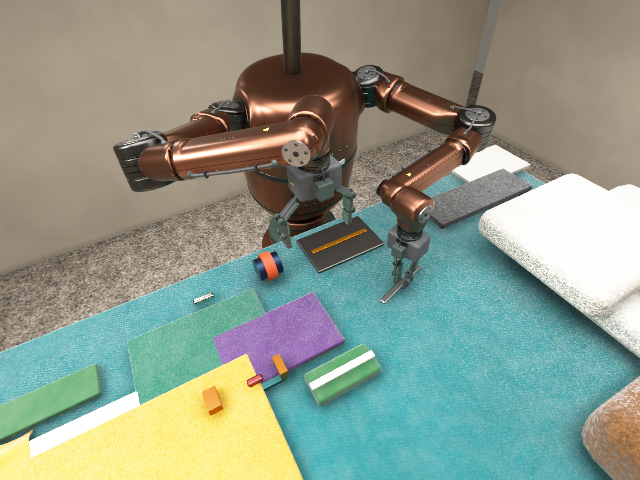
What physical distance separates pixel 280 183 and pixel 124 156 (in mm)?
550

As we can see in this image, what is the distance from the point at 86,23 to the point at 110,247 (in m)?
1.247

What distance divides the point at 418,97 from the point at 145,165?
0.793 m

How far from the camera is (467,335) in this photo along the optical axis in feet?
3.162

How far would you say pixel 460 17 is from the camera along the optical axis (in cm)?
269.6

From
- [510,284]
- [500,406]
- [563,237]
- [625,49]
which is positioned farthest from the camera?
[625,49]

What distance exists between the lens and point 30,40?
1.672 m

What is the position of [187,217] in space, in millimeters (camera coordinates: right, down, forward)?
(-897, -152, 2545)

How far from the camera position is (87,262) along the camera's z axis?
2281 mm

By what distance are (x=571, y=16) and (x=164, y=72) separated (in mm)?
2433

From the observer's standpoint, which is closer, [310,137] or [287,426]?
[310,137]

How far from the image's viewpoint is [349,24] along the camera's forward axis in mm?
2332

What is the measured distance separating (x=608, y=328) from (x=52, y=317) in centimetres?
239.1

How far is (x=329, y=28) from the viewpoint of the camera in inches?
90.04

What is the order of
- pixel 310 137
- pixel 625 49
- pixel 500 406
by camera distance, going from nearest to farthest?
1. pixel 310 137
2. pixel 500 406
3. pixel 625 49

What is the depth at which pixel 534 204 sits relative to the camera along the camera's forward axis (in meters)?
1.075

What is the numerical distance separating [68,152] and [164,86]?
2.041ft

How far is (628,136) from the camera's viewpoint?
226.3cm

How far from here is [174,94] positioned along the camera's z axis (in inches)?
82.41

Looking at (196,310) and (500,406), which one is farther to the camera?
(196,310)

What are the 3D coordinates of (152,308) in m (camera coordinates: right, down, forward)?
(-0.477, 0.195, 1.070)

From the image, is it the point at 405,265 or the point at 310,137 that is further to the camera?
the point at 405,265

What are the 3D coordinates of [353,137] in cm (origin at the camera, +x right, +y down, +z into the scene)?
(10.7, -32.8, 120.4)
